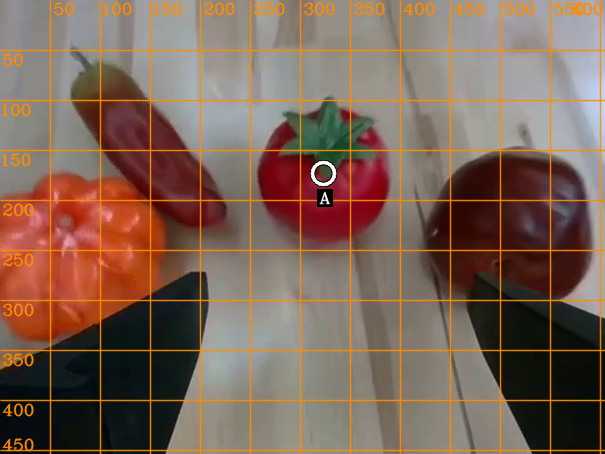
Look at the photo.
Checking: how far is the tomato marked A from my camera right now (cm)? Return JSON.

{"estimate_cm": 18.1}

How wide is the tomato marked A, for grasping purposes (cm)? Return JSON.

{"estimate_cm": 6.3}

